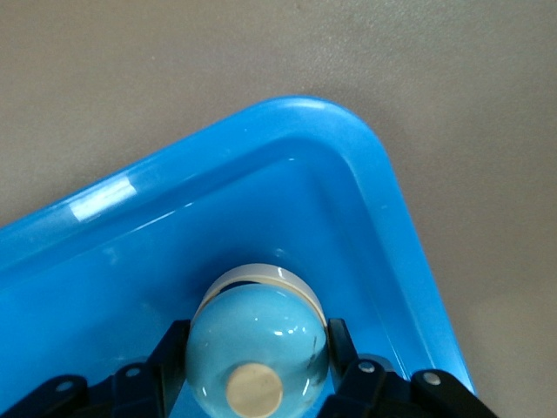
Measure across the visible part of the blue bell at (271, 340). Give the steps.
True span ≈ 5.4 cm
Edges: (188, 340), (328, 340)
Span in the image = 328 - 188 = 140 px
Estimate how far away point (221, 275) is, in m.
0.162
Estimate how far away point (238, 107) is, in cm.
14.7
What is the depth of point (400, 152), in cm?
15.2
